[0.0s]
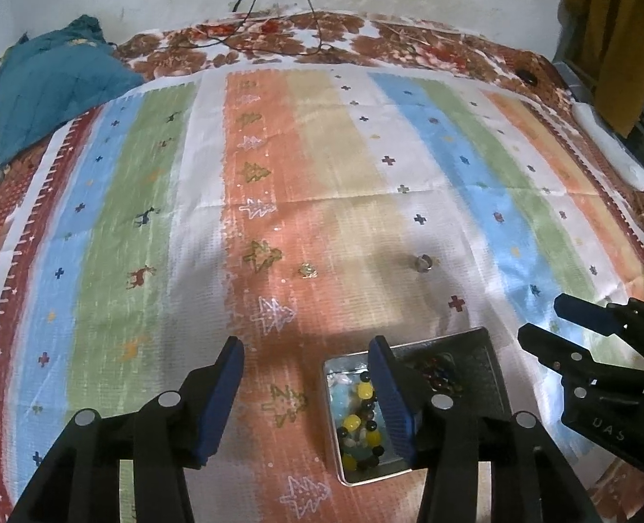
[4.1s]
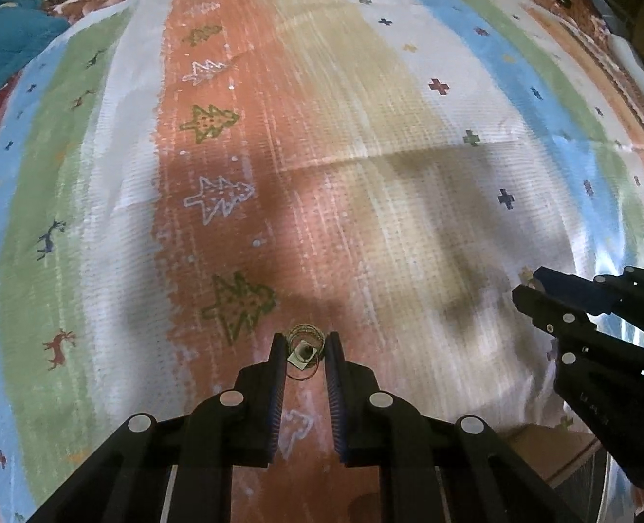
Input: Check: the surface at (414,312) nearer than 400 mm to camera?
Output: yes
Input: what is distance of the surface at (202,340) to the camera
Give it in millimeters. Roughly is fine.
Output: about 143 mm
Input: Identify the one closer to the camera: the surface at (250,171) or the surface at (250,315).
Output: the surface at (250,315)
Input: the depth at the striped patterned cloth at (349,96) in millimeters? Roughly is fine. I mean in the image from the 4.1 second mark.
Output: about 201 mm
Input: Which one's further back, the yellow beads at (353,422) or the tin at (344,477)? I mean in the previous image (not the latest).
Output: the yellow beads
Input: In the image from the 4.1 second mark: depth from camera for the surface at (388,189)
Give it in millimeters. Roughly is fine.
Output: about 179 mm
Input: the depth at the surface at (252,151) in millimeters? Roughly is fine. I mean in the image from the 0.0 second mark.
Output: about 393 mm
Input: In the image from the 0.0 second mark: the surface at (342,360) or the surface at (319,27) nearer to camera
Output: the surface at (342,360)
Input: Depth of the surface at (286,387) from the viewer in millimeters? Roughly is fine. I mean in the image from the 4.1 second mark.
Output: about 140 mm
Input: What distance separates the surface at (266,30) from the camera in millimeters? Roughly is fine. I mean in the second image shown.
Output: about 222 mm
